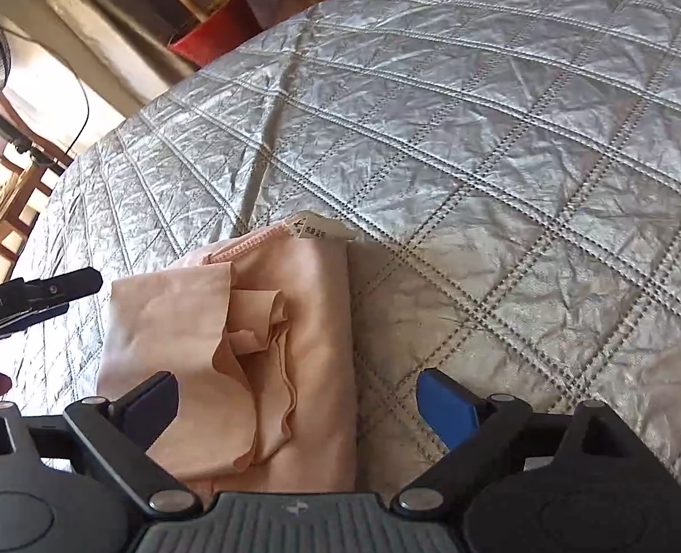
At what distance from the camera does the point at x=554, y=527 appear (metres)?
Approximately 0.050 meters.
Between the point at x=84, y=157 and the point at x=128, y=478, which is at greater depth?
The point at x=84, y=157.
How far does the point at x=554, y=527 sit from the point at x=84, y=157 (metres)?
Approximately 0.899 meters.
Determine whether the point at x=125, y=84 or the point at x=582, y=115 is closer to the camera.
The point at x=582, y=115.
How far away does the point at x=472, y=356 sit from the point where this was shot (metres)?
Approximately 0.173 meters.
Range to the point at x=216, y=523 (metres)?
Approximately 0.053 meters.
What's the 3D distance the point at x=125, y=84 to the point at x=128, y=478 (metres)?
Approximately 1.378 meters.
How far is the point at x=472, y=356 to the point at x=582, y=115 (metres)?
Approximately 0.148 meters.
